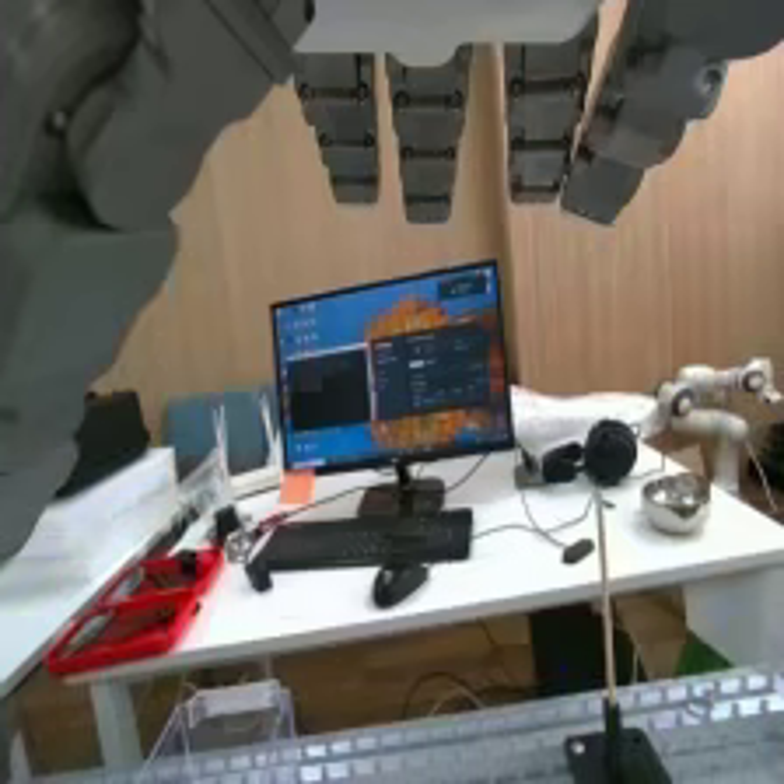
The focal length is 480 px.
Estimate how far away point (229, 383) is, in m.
2.829
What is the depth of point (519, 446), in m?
1.126
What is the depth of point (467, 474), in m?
1.221
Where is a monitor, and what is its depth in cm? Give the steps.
Position in the image: (404, 372)
Edge pixels: (277, 381), (507, 359)
Span in the image = √((507 − 277)² + (381 − 359)²) = 231 px
Actual span ≈ 53.7 cm
Depth = focal length × actual span / span in the image = 480 × 53.7 / 231 = 111.6 cm
